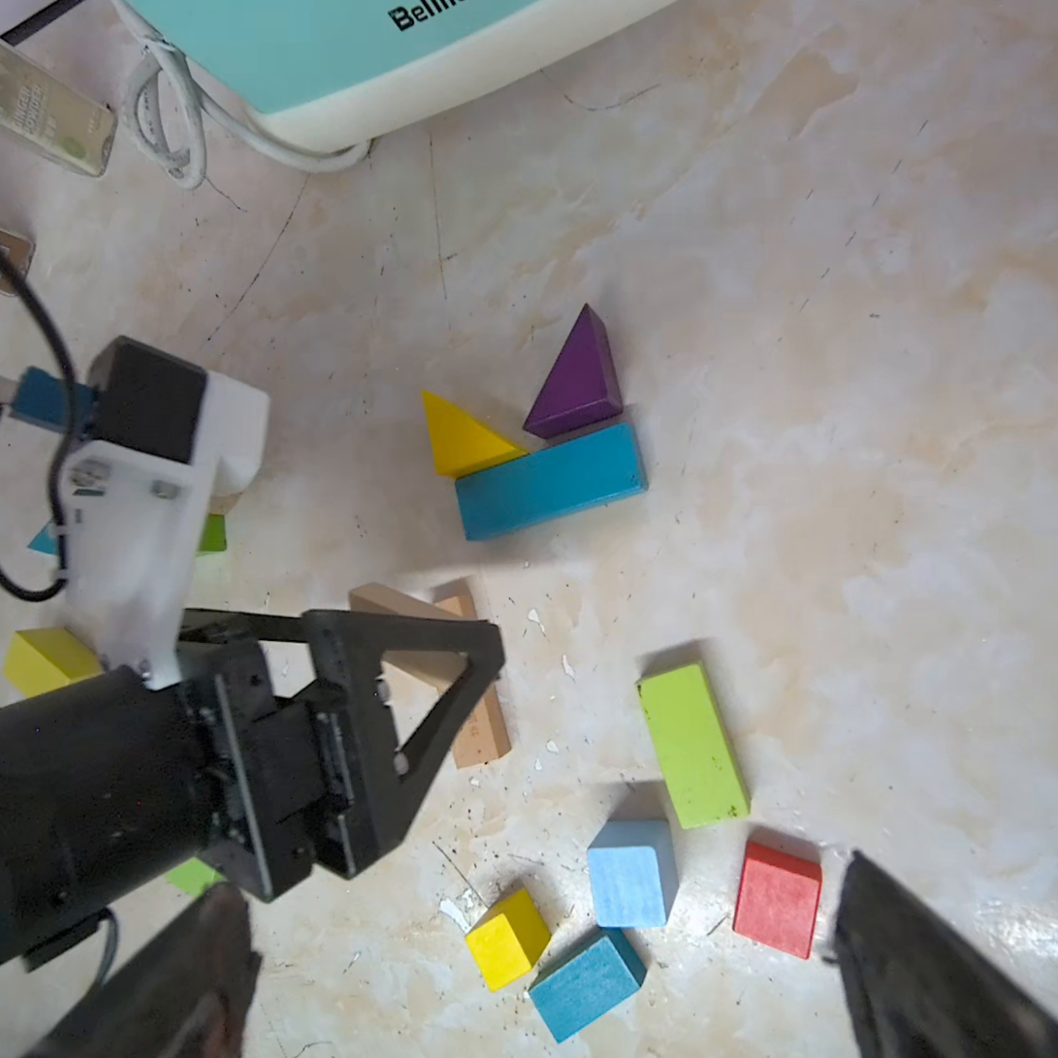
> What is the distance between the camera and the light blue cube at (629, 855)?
The camera is 27.1 cm from the light blue cube at (629, 855).
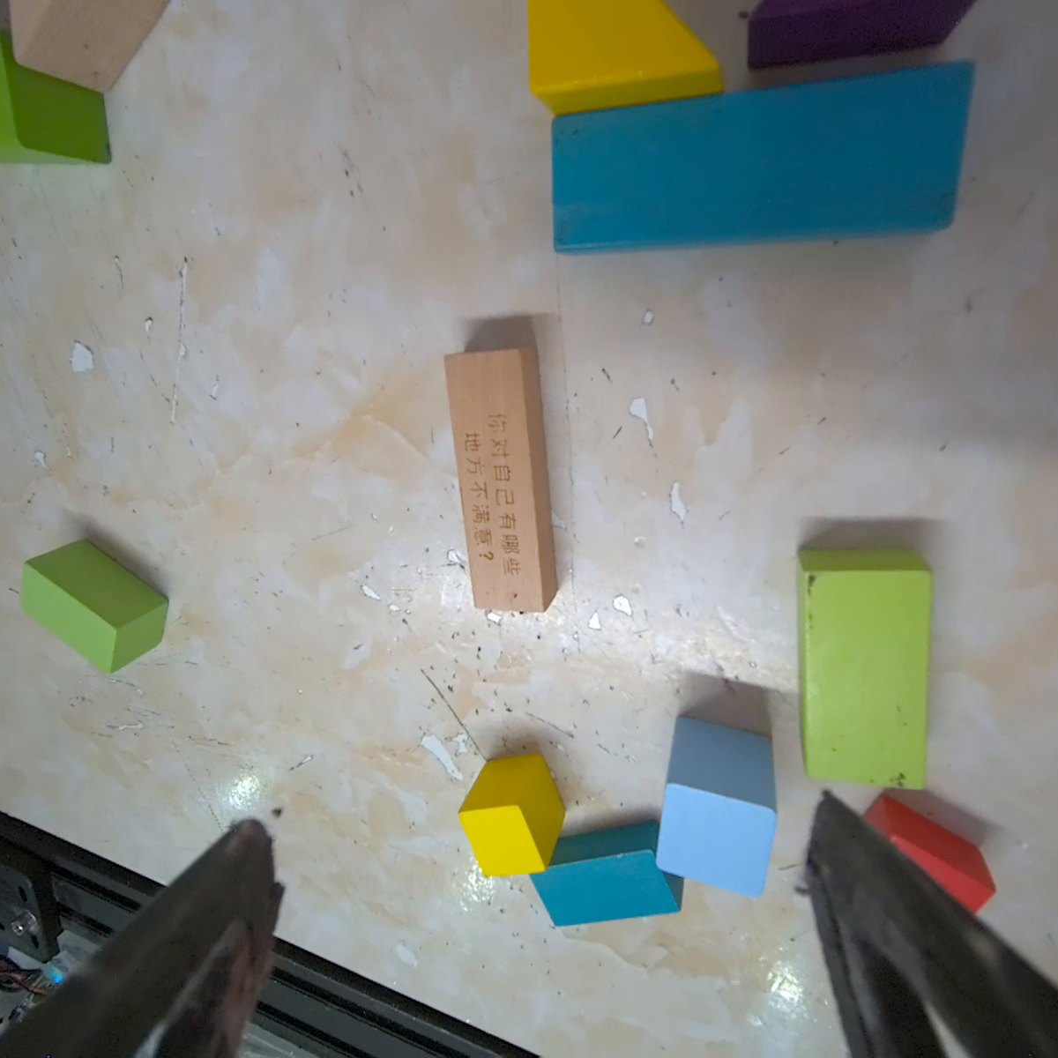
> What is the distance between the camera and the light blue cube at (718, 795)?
The camera is 16.5 cm from the light blue cube at (718, 795).
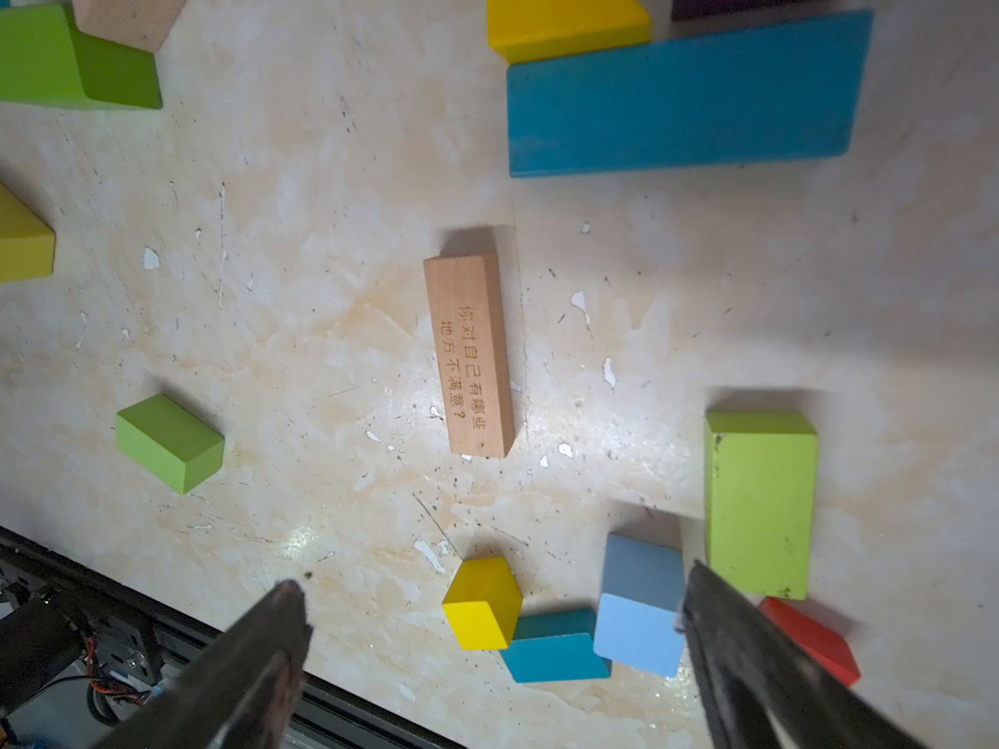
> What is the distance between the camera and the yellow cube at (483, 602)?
The camera is 18.2 cm from the yellow cube at (483, 602).
